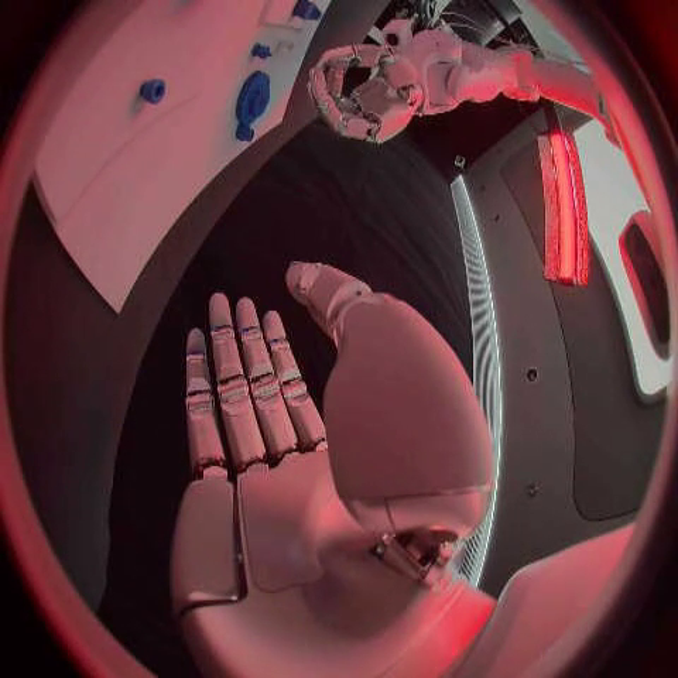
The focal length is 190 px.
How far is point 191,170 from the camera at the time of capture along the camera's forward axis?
0.474ft

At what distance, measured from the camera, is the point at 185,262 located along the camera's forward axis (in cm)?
23.3

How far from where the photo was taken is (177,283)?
0.755 ft

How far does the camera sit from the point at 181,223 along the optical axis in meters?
0.178

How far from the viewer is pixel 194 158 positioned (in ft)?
0.453

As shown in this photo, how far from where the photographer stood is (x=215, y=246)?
276 millimetres

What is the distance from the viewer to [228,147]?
18.7 cm
